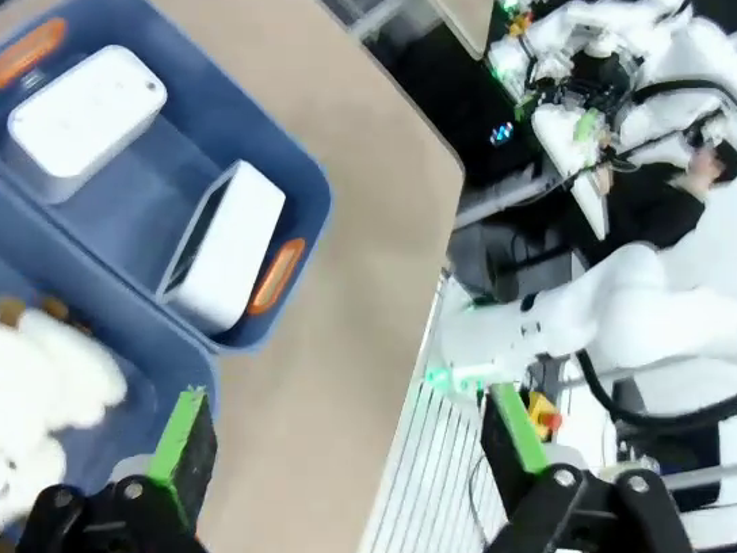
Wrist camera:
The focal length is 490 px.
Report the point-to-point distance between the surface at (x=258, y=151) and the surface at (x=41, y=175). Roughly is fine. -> roughly 0.19 meters
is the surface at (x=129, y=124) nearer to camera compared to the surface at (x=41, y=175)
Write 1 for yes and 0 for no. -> 0
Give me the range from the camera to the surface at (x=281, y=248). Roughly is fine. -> I'd estimate 0.41 meters.
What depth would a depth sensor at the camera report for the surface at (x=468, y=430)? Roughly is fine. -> Estimated at 0.87 meters.
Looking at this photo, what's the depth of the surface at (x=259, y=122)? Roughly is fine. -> 0.39 meters from the camera.
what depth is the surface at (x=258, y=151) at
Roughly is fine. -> Estimated at 0.42 meters.
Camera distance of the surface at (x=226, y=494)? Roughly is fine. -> Roughly 0.36 meters.
